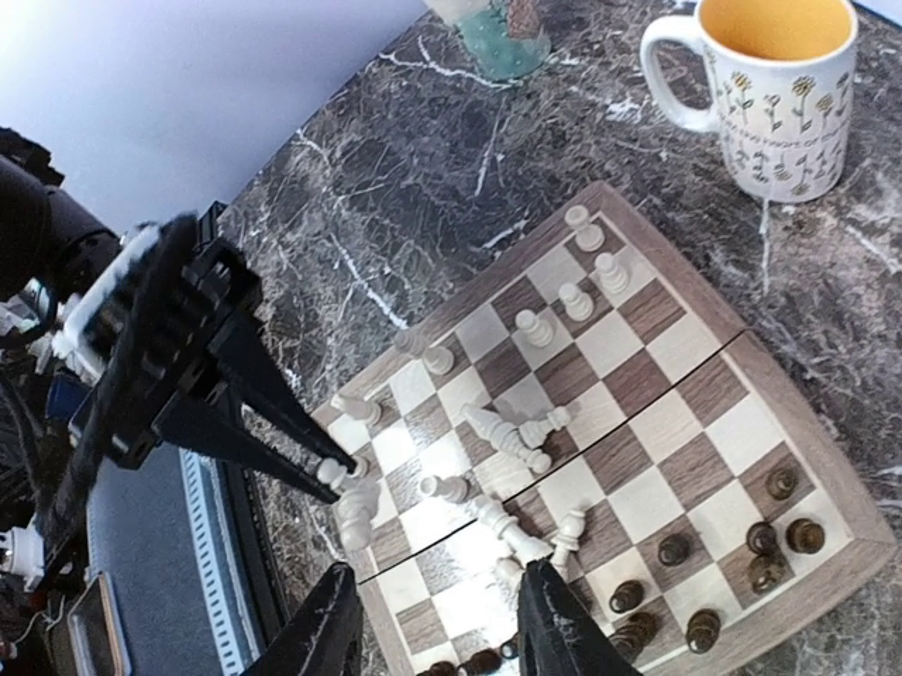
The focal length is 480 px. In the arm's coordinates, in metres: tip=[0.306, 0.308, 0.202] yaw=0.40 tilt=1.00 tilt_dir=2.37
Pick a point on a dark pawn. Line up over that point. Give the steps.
Dark pawn: pixel (627, 597)
Where the gripper would land: (607, 556)
Error right in the image ≈ 0.013 m
Error up in the image ≈ -0.021 m
Image right, in the arm's axes = (cos(yaw), sin(yaw)) = (cos(0.40), sin(0.40)) = (0.921, 0.389)
Image up, in the arm's axes = (-sin(yaw), cos(yaw)) = (-0.389, 0.921)
Move = error right * image right + error up * image up = 0.013 * (0.921, 0.389) + (-0.021) * (-0.389, 0.921) = (0.020, -0.014) m
Goal = tip + move = (0.306, 0.308) + (0.020, -0.014) = (0.326, 0.294) m
Length of the move = sqrt(0.020^2 + (-0.014)^2) = 0.024 m
Lined up before the move (within 0.02 m)? 0.024 >= 0.02, so no
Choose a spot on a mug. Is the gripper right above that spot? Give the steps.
Mug: pixel (799, 83)
Where the gripper would land: (607, 556)
Error right in the image ≈ 0.149 m
Error up in the image ≈ 0.179 m
Image right, in the arm's axes = (cos(yaw), sin(yaw)) = (cos(0.40), sin(0.40)) = (0.921, 0.389)
Image up, in the arm's axes = (-sin(yaw), cos(yaw)) = (-0.389, 0.921)
Move = error right * image right + error up * image up = 0.149 * (0.921, 0.389) + 0.179 * (-0.389, 0.921) = (0.068, 0.223) m
Goal = tip + move = (0.306, 0.308) + (0.068, 0.223) = (0.374, 0.531) m
Length of the move = sqrt(0.068^2 + 0.223^2) = 0.233 m
Lined up (within 0.02 m)? 0.233 >= 0.02, so no
